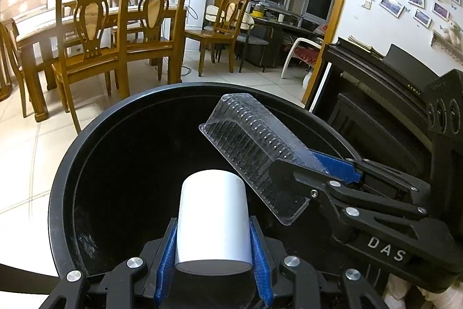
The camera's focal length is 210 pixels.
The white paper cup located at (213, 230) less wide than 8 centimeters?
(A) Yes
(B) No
A
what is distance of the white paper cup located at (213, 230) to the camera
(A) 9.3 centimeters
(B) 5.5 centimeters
A
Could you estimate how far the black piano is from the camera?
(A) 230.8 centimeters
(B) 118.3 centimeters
B
